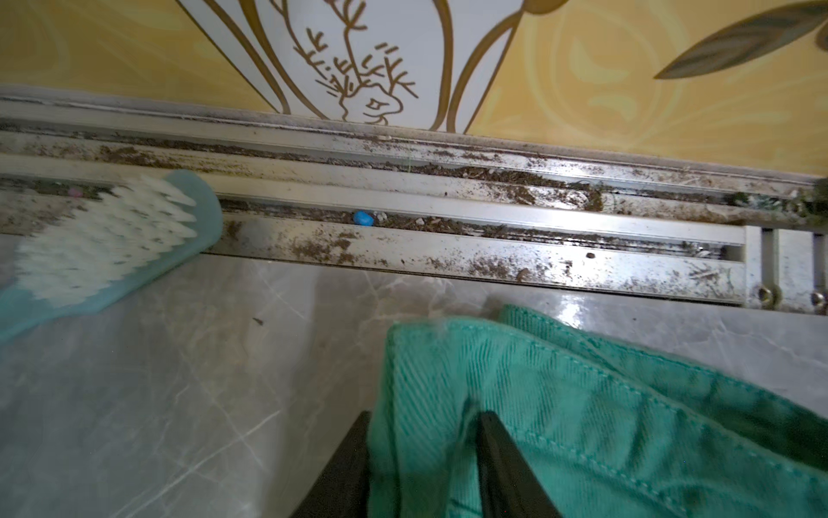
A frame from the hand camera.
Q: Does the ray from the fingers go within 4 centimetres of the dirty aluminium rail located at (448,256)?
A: yes
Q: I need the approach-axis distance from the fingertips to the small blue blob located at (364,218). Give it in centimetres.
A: Roughly 8.5 centimetres.
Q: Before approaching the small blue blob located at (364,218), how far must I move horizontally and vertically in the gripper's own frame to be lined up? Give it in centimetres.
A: To line the gripper up with the small blue blob located at (364,218) in its own frame, it should move 3.0 centimetres to the left and 3.7 centimetres up.
